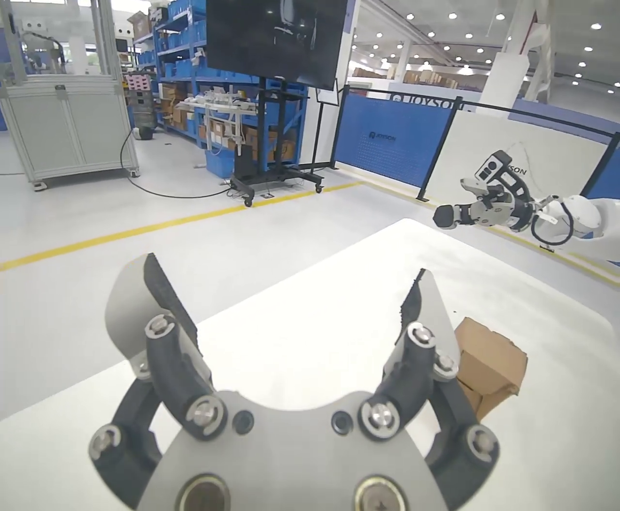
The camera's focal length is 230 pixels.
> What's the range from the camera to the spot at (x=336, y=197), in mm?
The camera is 2672 mm from the spot at (x=336, y=197).
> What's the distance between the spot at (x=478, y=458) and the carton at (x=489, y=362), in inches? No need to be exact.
Close to 10 in.
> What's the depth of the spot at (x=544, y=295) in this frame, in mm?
About 528 mm.
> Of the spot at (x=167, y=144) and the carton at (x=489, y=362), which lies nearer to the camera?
Pretty sure it's the carton at (x=489, y=362).
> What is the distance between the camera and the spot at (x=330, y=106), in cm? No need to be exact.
Around 316 cm.
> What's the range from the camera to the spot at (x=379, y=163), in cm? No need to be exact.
Depth: 322 cm.
